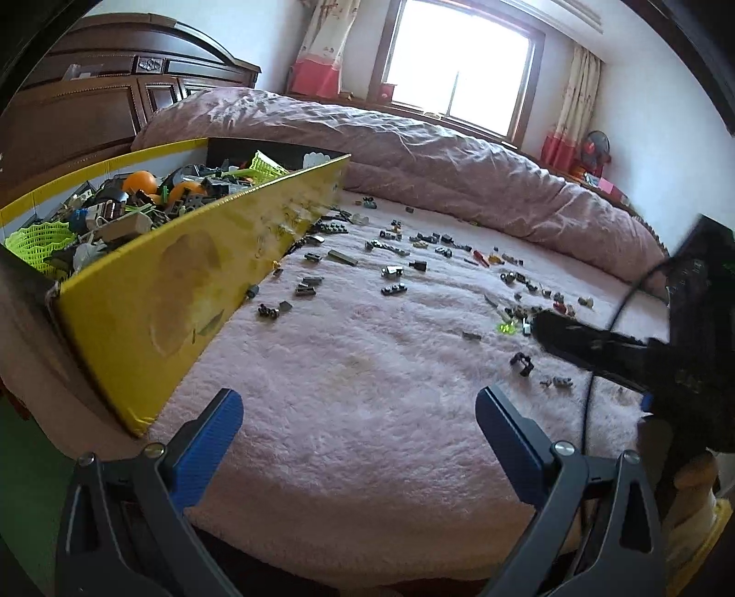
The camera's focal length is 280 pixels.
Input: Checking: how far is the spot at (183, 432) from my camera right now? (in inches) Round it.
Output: It's about 3 in away.
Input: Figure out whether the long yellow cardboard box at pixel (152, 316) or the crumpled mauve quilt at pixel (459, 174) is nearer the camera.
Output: The long yellow cardboard box, by the look of it.
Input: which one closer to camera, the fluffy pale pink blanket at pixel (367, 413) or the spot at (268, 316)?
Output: The fluffy pale pink blanket at pixel (367, 413), I think.
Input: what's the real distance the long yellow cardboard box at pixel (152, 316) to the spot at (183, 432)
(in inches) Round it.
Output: Looks like 2 in.
